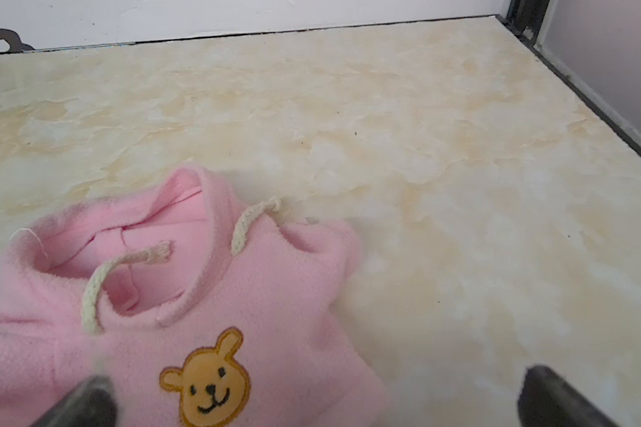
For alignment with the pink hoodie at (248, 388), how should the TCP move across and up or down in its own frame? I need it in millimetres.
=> 28 millimeters left and 81 millimeters down
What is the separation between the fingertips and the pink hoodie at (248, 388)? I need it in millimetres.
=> 104 millimeters
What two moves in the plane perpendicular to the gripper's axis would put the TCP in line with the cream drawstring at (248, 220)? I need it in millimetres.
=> 34 millimeters left and 44 millimeters down
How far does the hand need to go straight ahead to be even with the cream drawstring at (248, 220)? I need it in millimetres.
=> 125 millimeters
